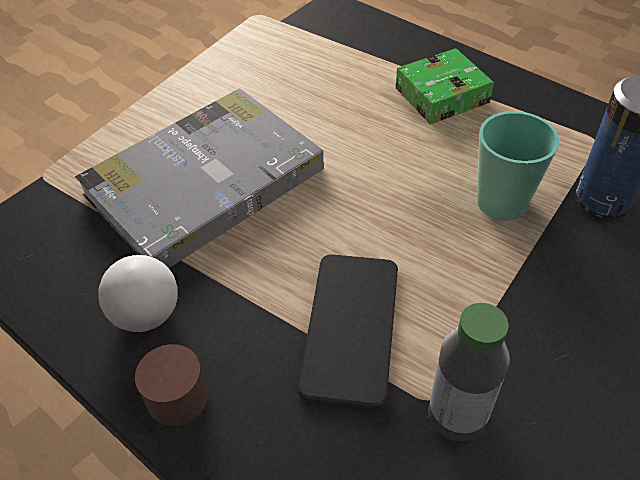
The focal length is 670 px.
depth of the phone @ (350, 333)
In centimetres, please. Tell me briefly. Depth: 56.4 cm.
What distance separates the can @ (614, 156) from the camera? In centimetres, please. Tell me briefly. The can @ (614, 156) sits about 59.2 cm away.
Let me know the depth of the spot at (621, 269). In centimetres, please. Tell me briefly. Looks like 61.0 cm.
How far from the camera would you say the cup @ (507, 176) is? In centimetres, please. Tell me briefly. The depth is 59.8 cm.
